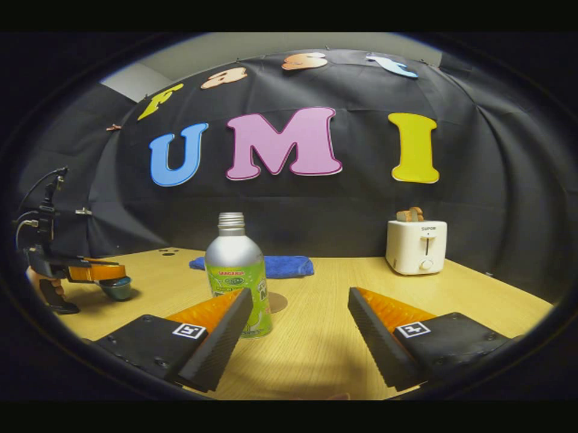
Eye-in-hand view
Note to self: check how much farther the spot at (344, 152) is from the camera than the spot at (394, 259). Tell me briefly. About 13.8 cm further away.
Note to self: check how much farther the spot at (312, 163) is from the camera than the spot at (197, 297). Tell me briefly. About 27.1 cm further away.
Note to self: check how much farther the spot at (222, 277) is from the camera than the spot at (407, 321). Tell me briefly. About 10.5 cm further away.
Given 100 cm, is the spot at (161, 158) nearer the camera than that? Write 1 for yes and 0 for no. 1
